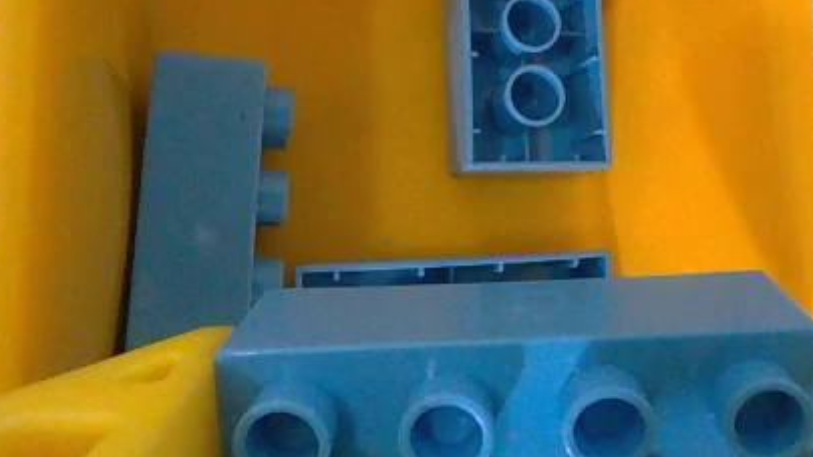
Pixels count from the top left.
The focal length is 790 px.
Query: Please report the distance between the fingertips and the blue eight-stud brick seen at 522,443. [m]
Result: 0.015
